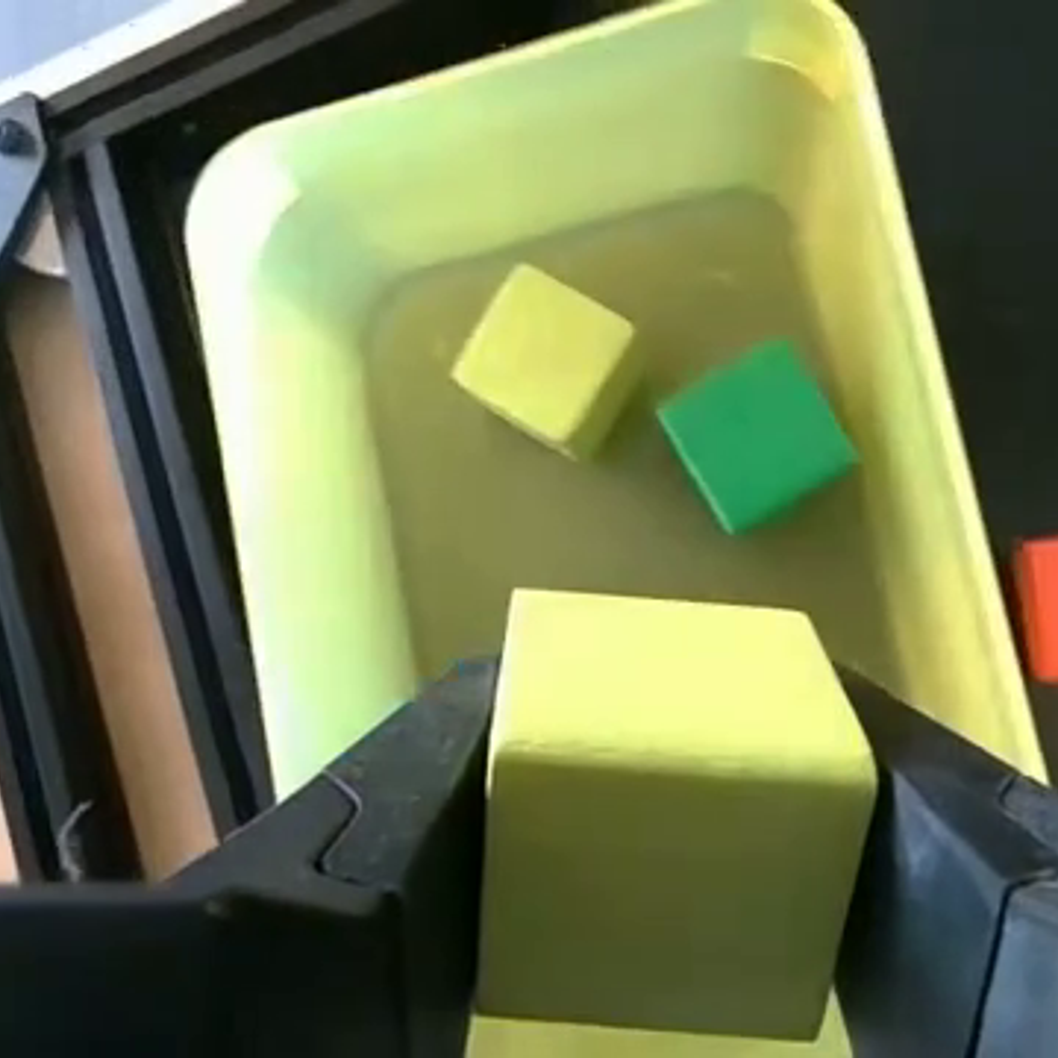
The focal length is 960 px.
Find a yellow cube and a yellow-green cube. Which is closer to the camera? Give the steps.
Yellow cube: pixel (545, 357), depth ≈ 19.7 cm
Yellow-green cube: pixel (674, 800), depth ≈ 7.3 cm
Compare the depths: 7.3 < 19.7
Closer: yellow-green cube
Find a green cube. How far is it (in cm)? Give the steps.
Pixel: (756, 436)
Edge pixels: (718, 368), (797, 503)
Apparent size = sqrt((797 - 718)^2 + (503 - 368)^2) = 156 px
True size ≈ 3.0 cm
Depth = focal length * true size / apparent size = 960 * 3.0 / 156 = 18.5 cm
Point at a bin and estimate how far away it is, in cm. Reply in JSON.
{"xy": [295, 442], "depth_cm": 19.0}
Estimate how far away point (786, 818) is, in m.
0.075
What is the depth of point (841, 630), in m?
0.207
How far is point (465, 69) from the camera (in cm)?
17.3
